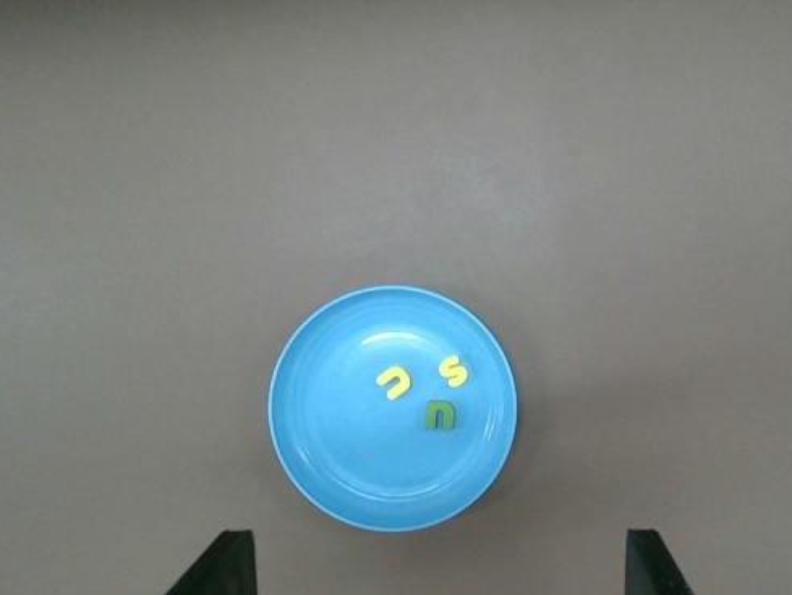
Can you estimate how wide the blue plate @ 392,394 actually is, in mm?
198 millimetres, roughly.
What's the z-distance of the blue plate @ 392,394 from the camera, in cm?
The blue plate @ 392,394 sits about 51.4 centimetres away.
